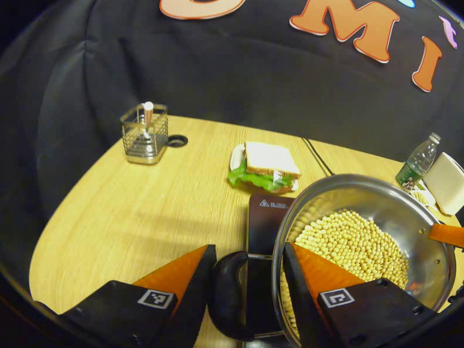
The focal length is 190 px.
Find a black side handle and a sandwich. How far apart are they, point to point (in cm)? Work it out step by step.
Black side handle: at (224, 302), depth ≈ 8.3 cm
Sandwich: at (263, 166), depth ≈ 36.0 cm
Offset across the image ≈ 10.2 cm
Depth offset = 36.0 − 8.3 = 27.7 cm
Distance = √(offset across the image² + depth offset²) = √(10.2² + 27.7²) = 29.5 cm
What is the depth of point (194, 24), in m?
0.397
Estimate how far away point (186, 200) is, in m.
0.307
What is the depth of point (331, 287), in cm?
7.2
